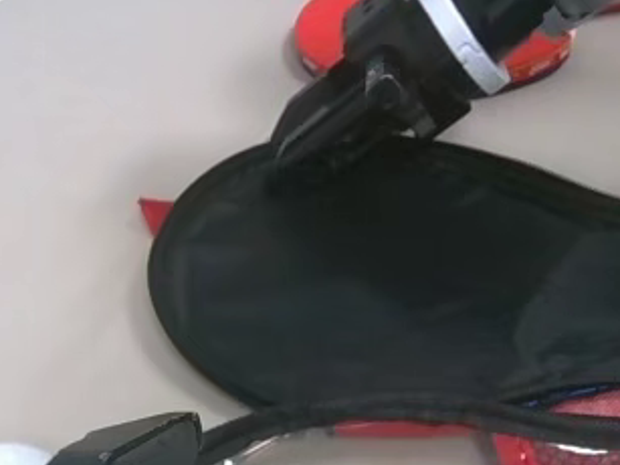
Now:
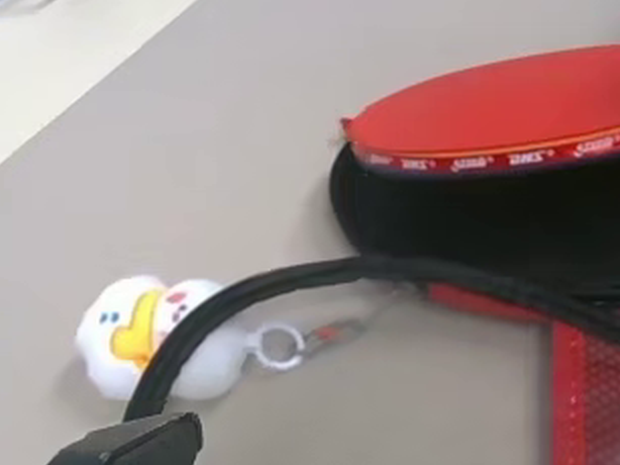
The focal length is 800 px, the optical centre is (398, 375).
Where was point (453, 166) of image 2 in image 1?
moved
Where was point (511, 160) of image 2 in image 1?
moved
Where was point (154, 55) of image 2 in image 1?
out of view
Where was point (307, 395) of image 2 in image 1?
hidden
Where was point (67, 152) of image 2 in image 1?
out of view
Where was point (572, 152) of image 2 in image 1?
moved
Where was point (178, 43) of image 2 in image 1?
[13, 24]
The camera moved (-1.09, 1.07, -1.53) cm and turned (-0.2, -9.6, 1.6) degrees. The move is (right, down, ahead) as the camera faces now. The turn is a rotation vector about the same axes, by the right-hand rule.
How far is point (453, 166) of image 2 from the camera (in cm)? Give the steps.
Match in image 1: it moved, so can't triangulate
Depth ≈ 28.8 cm
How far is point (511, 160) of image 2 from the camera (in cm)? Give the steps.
Match in image 1: it moved, so can't triangulate
Depth ≈ 28.4 cm
